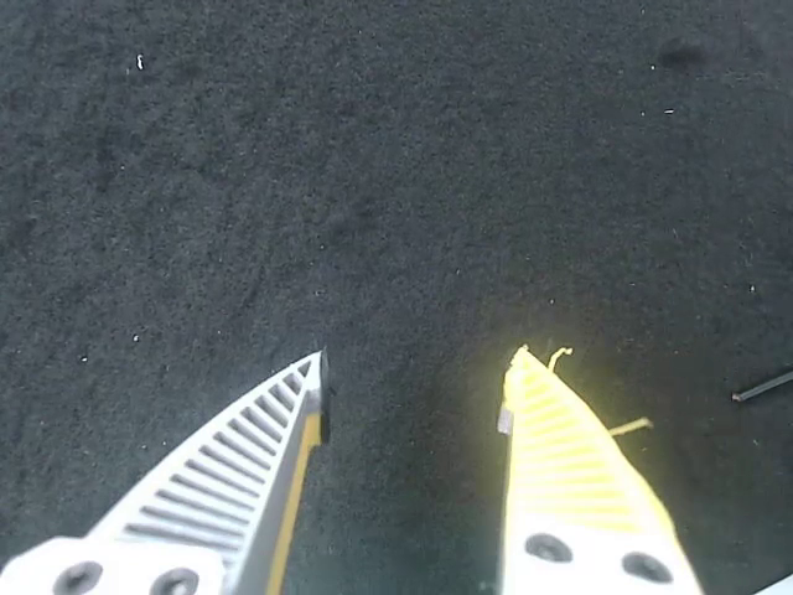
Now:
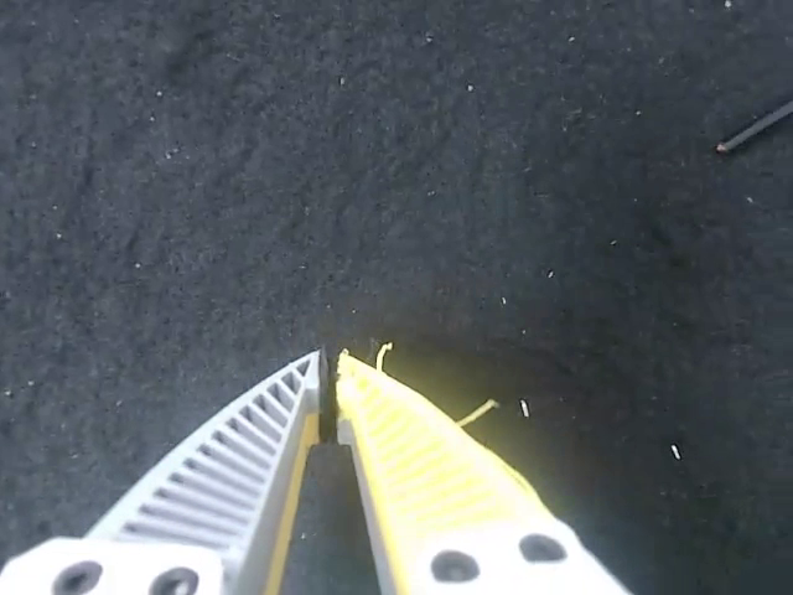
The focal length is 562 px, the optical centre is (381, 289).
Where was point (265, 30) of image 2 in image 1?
[412, 220]
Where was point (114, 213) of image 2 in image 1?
[265, 328]
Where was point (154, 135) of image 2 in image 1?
[311, 276]
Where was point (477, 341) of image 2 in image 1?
hidden
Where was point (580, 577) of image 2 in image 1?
on the gripper
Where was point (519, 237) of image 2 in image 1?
hidden
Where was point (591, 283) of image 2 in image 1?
hidden
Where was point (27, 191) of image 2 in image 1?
[204, 293]
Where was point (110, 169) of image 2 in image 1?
[272, 293]
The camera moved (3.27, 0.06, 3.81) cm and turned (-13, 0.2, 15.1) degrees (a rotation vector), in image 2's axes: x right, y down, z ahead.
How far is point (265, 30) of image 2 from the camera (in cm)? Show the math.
In image 1: (412, 220)
Lens distortion: small
Corrected for the turn = (412, 220) rotated by (13, -0.2, -15.1) degrees = (374, 80)
Parallax in x = 374 − 265 = 109 px
Pixels from centre = 374 − 381 = -7 px
Depth = (focal length × move right − pixels from centre × move ahead) / parallax = (562 × 3.27 − (-7) × 3.81) / 109 = (1837.74 − (-26.67)) / 109 = 1864.41 / 109 = 17.1 cm
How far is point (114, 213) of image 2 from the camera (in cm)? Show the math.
In image 1: (265, 328)
Lens distortion: small
Corrected for the turn = (265, 328) rotated by (13, -0.2, -15.1) degrees = (260, 231)
Parallax in x = 260 − 114 = 146 px
Pixels from centre = 260 − 381 = -121 px
Depth = (focal length × move right − pixels from centre × move ahead) / parallax = (562 × 3.27 − (-121) × 3.81) / 146 = (1837.74 − (-461.01)) / 146 = 2298.75 / 146 = 15.7 cm
